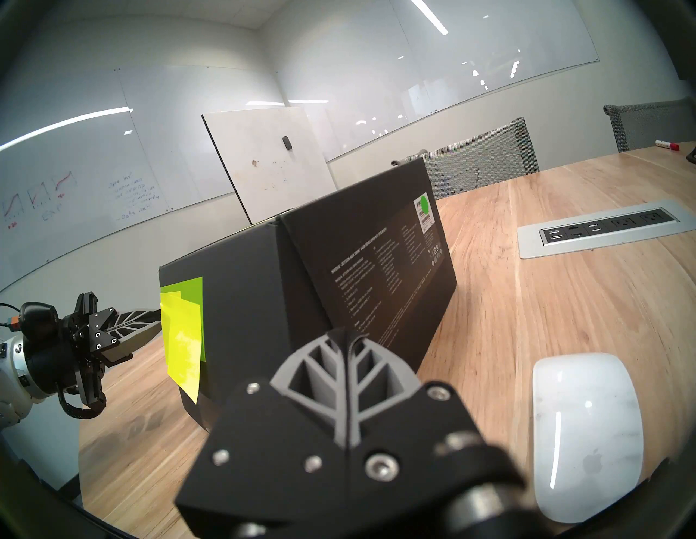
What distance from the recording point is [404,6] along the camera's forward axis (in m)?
1.956

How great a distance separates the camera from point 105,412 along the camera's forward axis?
0.326 m

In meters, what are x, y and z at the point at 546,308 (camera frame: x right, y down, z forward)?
(0.178, 0.041, 0.213)

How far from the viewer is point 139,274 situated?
63.96 inches

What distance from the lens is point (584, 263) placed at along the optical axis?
242 millimetres

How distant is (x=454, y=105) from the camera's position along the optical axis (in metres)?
2.177

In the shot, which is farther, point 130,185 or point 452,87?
point 452,87

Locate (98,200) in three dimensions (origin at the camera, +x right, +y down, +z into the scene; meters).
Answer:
(-1.583, -0.395, 1.442)

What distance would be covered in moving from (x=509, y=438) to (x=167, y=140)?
8.041 feet

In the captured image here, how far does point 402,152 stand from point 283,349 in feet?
9.146

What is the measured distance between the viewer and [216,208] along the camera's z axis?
210.0 cm

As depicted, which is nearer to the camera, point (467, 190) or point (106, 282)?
point (467, 190)

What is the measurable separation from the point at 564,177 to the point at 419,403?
0.748 m

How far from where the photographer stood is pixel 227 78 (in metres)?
2.311

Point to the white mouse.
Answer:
[586, 432]

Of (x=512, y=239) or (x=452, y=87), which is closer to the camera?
(x=512, y=239)

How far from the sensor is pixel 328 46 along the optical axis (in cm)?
243.8

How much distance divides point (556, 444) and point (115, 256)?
2126 mm
